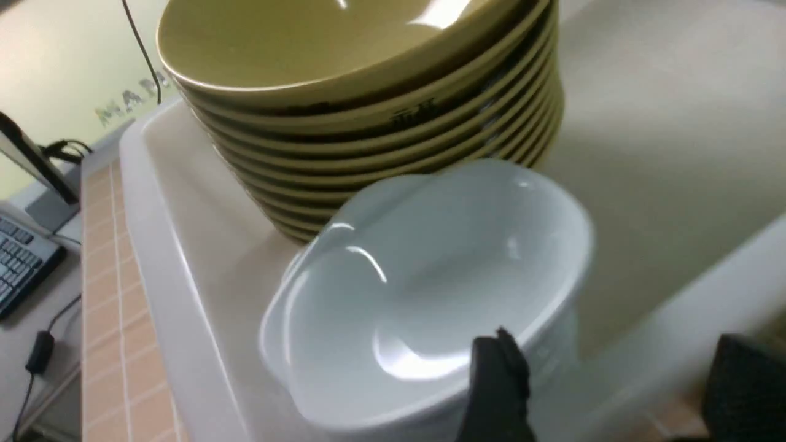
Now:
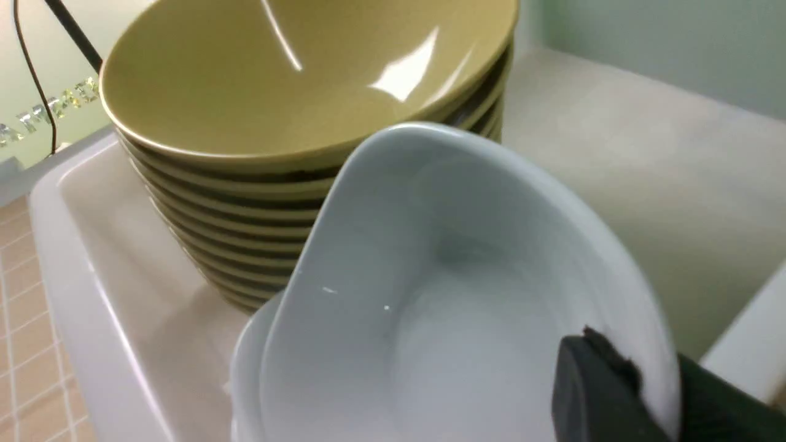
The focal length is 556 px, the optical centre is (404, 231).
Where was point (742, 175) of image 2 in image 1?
out of view
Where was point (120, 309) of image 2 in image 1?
[182, 238]
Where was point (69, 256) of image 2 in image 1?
[147, 193]
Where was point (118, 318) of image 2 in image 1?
[180, 246]
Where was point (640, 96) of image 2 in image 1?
[736, 23]
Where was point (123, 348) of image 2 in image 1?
[181, 272]
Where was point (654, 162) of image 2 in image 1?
[744, 96]
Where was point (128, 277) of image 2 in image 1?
[198, 213]
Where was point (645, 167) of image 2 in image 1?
[733, 102]
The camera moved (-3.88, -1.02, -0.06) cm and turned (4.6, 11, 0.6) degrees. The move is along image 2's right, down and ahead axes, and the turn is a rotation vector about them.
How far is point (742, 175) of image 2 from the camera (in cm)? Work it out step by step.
Match in image 1: out of view, so can't triangulate
Depth: about 42.4 cm
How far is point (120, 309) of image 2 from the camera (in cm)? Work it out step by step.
Match in image 1: (182, 238)
Lens distortion: small
Corrected for the turn = (182, 238) rotated by (-4.6, -11, -0.6) degrees = (45, 289)
Parallax in x = 45 - 120 = -75 px
Pixels from centre = 45 - 404 = -359 px
Depth = (focal length * move right - pixels from centre * move ahead) / parallax = (556 * (-3.88) - (-359) * (-0.06)) / (-75) = (-2157.28 - 21.54) / (-75) = -2178.82 / (-75) = 29.1 cm
